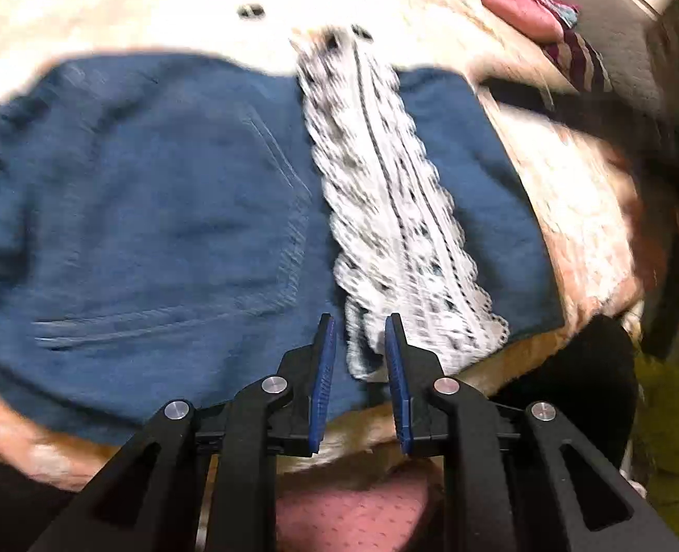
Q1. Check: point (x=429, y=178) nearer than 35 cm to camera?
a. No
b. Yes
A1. b.

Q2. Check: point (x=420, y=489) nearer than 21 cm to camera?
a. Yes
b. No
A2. b.

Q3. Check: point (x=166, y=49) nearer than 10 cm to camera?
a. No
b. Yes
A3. a.

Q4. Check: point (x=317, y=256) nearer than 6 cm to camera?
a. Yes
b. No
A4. b.

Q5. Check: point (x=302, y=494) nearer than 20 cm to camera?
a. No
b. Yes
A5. a.

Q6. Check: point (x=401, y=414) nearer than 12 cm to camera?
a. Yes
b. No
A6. a.

